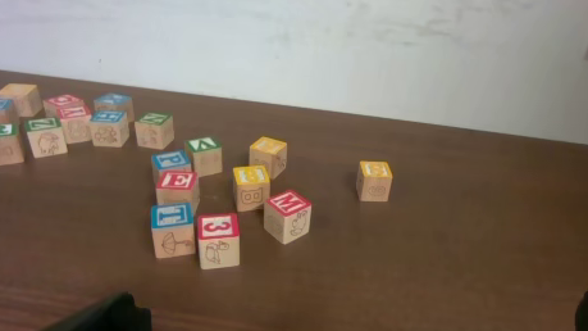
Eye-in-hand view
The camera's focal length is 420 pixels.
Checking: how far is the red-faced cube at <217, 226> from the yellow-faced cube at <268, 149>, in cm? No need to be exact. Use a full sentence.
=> The vector from the red-faced cube at <217, 226> to the yellow-faced cube at <268, 149> has a length of 13 cm.
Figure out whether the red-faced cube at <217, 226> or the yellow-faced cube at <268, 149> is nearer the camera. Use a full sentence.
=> Of the yellow-faced cube at <268, 149> and the red-faced cube at <217, 226>, the shallower in depth is the red-faced cube.
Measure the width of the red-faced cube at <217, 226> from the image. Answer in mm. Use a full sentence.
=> Width-wise, the red-faced cube at <217, 226> comes in at 29 mm.
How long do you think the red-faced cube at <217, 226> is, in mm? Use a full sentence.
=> Tip to tip, the red-faced cube at <217, 226> measures about 41 mm.
